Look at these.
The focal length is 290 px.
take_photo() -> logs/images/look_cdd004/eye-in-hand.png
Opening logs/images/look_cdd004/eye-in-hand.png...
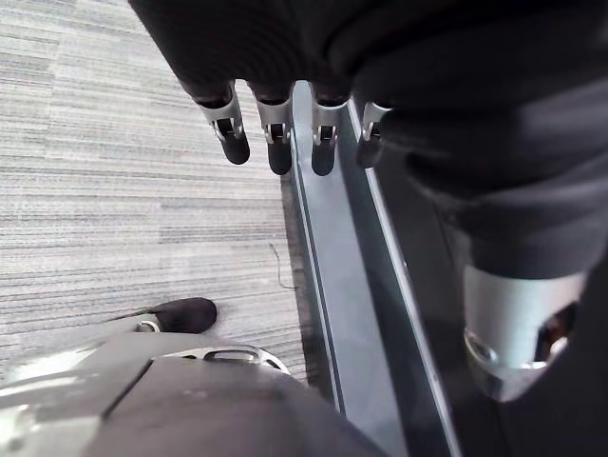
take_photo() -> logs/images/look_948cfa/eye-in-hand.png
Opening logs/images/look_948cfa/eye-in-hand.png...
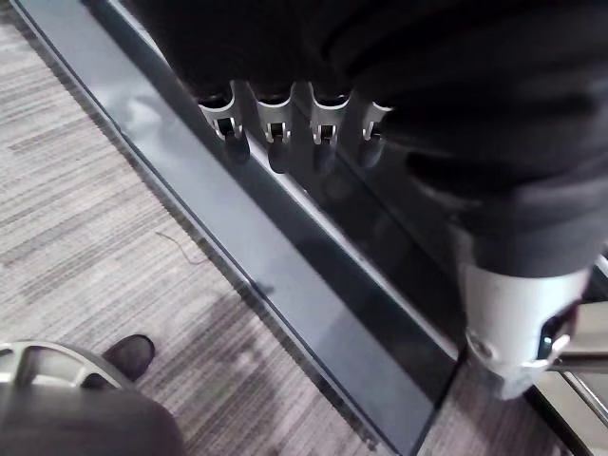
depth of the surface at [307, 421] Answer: The camera is 54.6 cm from the surface at [307, 421].
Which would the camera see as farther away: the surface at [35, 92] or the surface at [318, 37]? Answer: The surface at [35, 92] lies farther out.
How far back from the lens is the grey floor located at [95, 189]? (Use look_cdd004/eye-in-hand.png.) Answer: Approximately 56.3 cm.
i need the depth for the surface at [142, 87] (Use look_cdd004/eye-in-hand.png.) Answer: The depth is 66.9 cm.
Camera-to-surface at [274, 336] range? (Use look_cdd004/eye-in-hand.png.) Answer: 59.1 cm, roughly.
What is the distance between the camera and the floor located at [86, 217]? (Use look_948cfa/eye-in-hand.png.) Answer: 55.2 cm from the camera.
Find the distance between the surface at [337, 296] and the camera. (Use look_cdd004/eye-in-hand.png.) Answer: The surface at [337, 296] sits about 51.6 cm away.
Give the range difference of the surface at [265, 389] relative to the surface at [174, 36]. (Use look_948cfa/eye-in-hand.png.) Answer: About 47.7 cm further away.
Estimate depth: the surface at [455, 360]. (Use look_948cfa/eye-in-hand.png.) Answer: Maybe 52.6 cm.
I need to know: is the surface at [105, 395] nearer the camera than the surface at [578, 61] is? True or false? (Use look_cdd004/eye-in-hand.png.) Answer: false
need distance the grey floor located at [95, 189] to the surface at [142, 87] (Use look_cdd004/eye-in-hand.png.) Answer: Looks like 27.7 cm.
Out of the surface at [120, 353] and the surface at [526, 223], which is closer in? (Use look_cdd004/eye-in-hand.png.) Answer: Pretty sure it's the surface at [526, 223].
